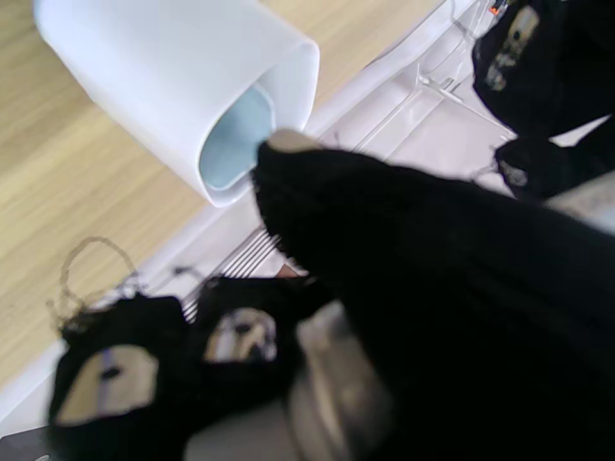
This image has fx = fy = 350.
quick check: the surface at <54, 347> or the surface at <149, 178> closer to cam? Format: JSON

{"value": "surface at <149, 178>"}

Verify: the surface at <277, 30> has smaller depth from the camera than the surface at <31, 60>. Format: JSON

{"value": true}

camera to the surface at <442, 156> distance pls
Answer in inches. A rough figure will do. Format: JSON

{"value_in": 26}

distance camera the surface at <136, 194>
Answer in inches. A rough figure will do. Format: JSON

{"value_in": 14}

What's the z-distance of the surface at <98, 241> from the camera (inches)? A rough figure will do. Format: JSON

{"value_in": 14}

